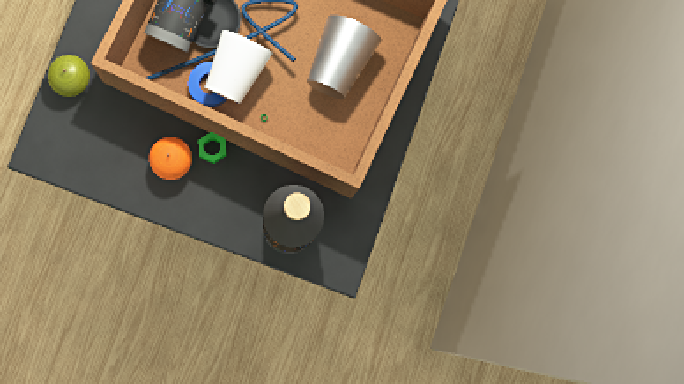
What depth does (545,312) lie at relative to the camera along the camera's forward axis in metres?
1.431

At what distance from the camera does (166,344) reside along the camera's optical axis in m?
2.141

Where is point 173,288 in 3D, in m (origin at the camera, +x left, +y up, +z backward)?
(0.356, -0.205, -2.155)

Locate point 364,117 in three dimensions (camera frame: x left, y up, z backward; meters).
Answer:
(-0.031, 0.109, -1.495)

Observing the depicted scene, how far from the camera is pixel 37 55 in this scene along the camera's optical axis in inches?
86.11

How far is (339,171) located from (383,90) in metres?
0.193

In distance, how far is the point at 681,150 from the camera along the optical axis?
114.3cm

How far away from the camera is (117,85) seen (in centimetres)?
144.0

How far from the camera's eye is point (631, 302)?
112.7cm

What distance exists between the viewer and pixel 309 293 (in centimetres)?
217.8

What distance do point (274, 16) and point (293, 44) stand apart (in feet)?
0.170

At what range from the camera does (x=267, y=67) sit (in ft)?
4.894

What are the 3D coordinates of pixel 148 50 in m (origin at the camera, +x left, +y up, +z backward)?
(0.284, 0.210, -1.480)

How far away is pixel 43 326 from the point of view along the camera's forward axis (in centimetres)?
212.2
